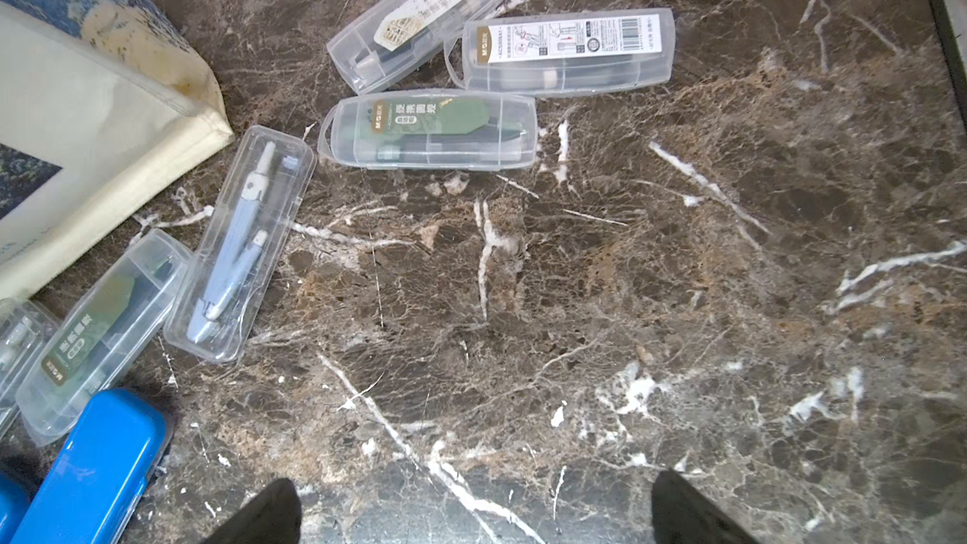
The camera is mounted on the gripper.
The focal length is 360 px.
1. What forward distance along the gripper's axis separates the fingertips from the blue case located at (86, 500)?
~6.9 cm.
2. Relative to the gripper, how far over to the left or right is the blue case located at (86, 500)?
22.2 cm left.
